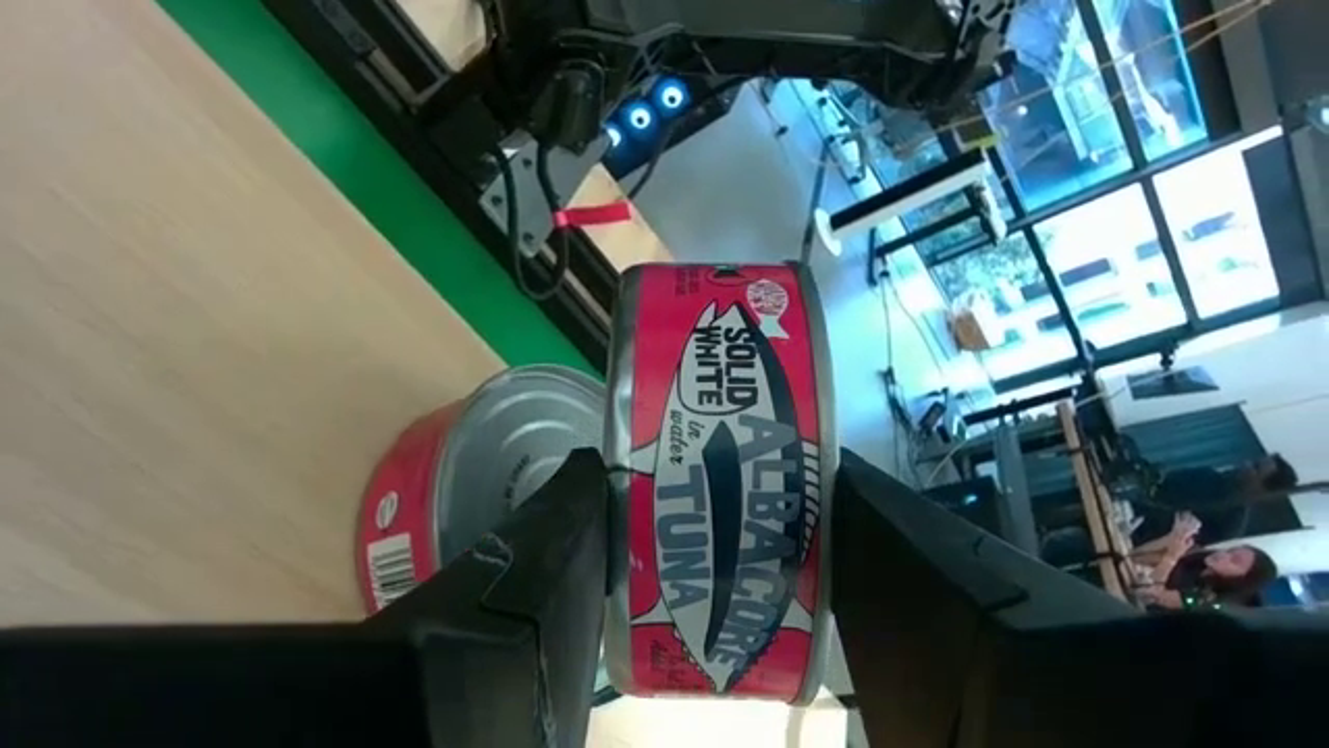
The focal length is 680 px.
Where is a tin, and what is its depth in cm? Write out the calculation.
Pixel: (721, 449)
Opposite edges: (717, 695), (724, 267)
Size in pixels = √((724 − 717)² + (695 − 267)²) = 428 px
True size ≈ 6.7 cm
Depth = focal length × true size ÷ size in pixels = 680 × 6.7 ÷ 428 = 10.6 cm
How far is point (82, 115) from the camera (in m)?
0.140
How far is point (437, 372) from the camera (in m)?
0.191
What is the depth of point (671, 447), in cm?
9.9
